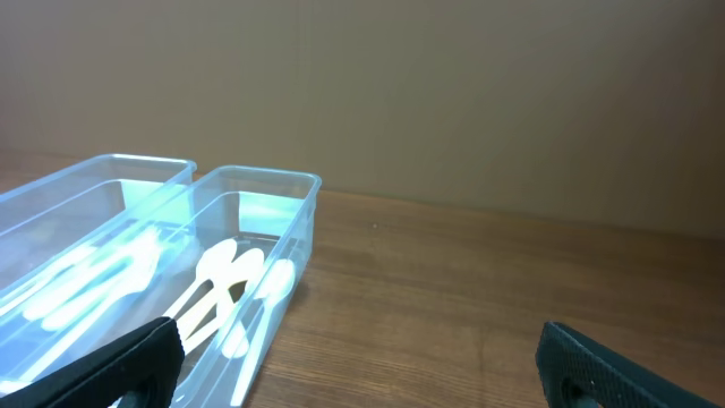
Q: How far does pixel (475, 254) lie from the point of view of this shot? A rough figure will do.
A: 490 millimetres
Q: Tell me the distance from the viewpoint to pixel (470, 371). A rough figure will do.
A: 316 millimetres
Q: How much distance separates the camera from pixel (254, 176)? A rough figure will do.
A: 441 millimetres
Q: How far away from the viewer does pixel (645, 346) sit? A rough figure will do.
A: 356 millimetres
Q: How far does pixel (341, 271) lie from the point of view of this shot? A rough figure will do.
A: 433 millimetres
